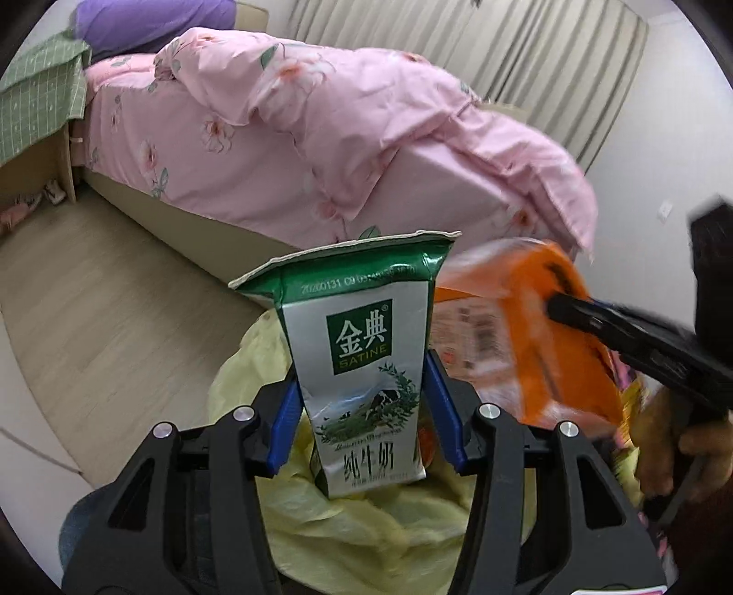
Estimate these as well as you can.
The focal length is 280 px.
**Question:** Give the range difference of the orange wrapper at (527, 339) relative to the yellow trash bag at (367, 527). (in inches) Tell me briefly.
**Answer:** Something like 1.9 inches.

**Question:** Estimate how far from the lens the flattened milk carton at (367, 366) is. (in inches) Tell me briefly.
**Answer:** About 4.0 inches from the camera.

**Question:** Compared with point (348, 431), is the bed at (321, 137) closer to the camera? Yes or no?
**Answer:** No.

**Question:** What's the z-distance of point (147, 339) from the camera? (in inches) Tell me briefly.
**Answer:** Its depth is about 23.1 inches.

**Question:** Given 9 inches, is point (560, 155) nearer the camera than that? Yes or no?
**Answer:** No.

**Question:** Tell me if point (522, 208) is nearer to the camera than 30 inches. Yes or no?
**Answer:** Yes.

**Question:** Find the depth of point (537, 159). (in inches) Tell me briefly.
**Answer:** About 13.9 inches from the camera.

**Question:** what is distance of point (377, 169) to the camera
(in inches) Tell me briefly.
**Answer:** 16.1 inches, roughly.

